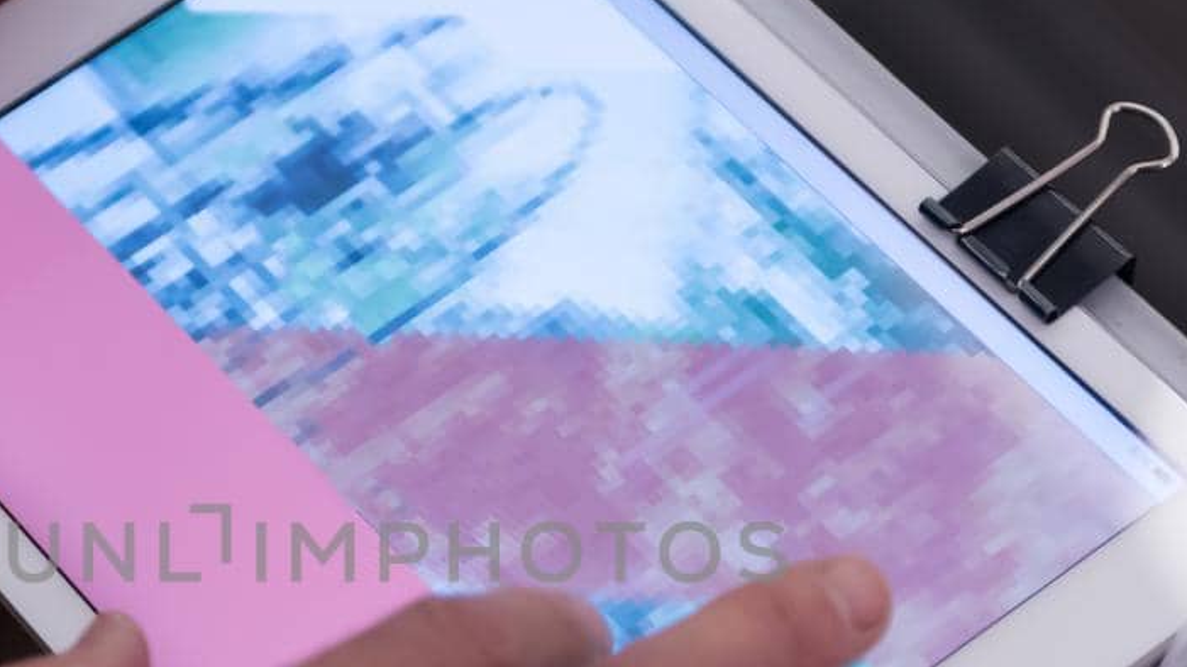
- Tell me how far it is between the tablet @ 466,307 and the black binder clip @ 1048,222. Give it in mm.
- The distance is about 107mm.
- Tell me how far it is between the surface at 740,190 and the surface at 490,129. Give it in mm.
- The distance is about 48mm.
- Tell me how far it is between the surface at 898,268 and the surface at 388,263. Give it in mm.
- The distance is about 94mm.
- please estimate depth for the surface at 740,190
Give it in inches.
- The surface at 740,190 sits about 22.9in away.
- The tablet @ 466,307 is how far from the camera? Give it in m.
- Looks like 0.579m.
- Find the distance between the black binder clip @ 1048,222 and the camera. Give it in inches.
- The depth is 22.5in.
